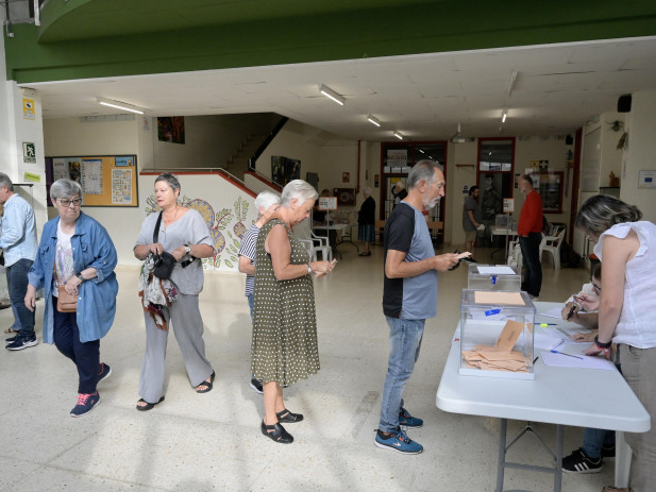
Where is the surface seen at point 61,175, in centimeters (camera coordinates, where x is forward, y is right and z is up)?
(956, -504, 132)

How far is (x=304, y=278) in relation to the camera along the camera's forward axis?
2.87 meters

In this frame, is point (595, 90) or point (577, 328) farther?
point (595, 90)

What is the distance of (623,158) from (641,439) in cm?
659

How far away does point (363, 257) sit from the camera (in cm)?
1132

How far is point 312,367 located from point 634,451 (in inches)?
62.2

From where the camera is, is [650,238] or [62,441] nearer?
[650,238]

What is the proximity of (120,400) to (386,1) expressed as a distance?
4190mm

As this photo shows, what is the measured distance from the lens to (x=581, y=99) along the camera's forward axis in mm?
7718

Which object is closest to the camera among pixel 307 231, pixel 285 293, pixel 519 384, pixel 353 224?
pixel 519 384

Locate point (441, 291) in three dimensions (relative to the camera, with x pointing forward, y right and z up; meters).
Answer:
(7.24, 1.59, -0.64)

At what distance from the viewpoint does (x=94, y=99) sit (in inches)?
298

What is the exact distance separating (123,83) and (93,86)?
0.52 meters

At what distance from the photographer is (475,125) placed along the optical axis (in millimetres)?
11107

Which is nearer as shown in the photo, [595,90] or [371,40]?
[371,40]

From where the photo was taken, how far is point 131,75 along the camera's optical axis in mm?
6118

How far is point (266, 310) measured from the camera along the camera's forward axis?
2.79 meters

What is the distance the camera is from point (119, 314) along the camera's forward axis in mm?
5987

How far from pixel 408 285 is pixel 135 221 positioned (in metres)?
7.79

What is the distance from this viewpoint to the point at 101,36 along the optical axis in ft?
20.0

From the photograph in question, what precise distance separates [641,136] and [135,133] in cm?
802

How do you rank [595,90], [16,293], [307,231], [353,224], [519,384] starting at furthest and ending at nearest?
[353,224] > [307,231] > [595,90] > [16,293] > [519,384]

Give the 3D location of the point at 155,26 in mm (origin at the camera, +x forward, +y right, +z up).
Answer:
(5676, -1921, 2452)
